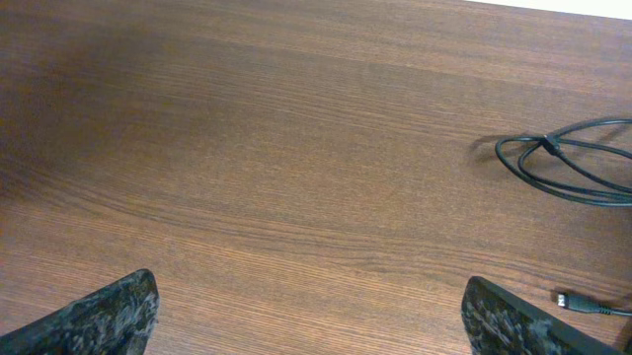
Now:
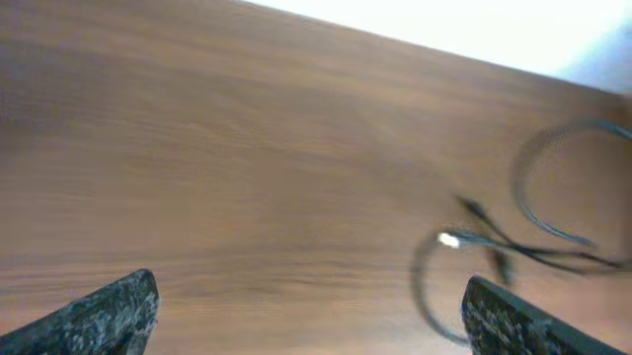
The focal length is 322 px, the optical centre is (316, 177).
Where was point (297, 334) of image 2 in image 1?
hidden
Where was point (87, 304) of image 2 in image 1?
on the gripper
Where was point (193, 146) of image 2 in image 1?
[381, 134]
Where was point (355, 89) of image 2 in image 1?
[556, 82]
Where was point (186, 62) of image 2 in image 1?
[377, 59]
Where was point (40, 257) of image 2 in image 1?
[263, 213]
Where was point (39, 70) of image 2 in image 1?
[269, 69]
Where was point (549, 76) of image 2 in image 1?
out of view
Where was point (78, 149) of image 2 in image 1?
[291, 131]
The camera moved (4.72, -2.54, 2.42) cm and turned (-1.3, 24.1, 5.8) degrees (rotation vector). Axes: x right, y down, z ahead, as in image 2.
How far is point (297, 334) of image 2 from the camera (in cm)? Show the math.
Same point in image 1: hidden, so can't triangulate
Depth: about 32.7 cm
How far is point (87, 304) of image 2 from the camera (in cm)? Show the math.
Same point in image 1: it moves with the camera, so can't triangulate
Depth: about 7.0 cm
